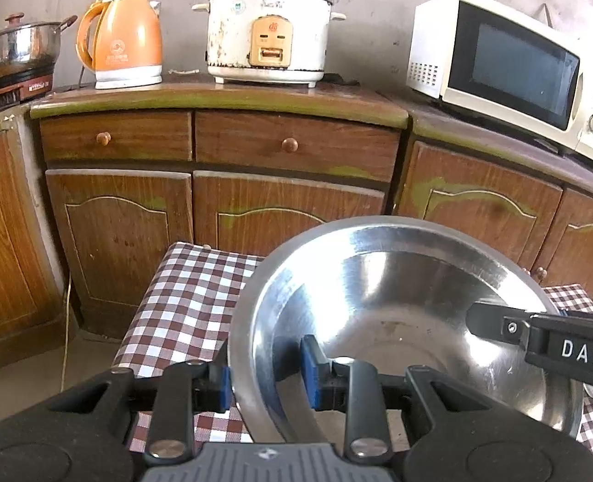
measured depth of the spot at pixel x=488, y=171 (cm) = 56.8
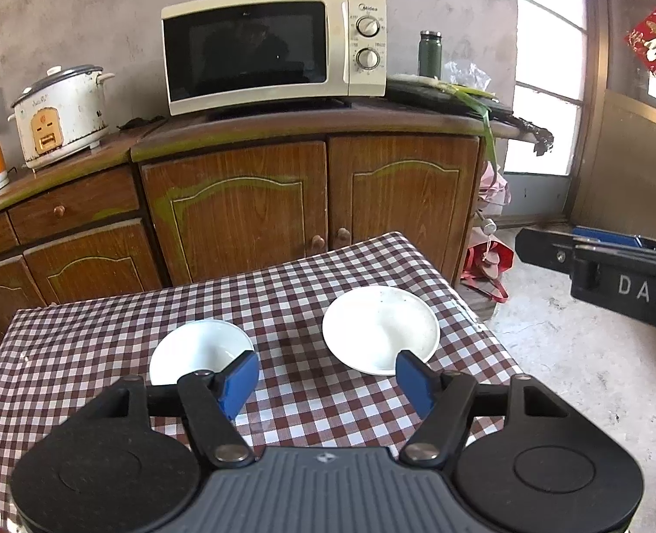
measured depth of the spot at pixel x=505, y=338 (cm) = 99.5
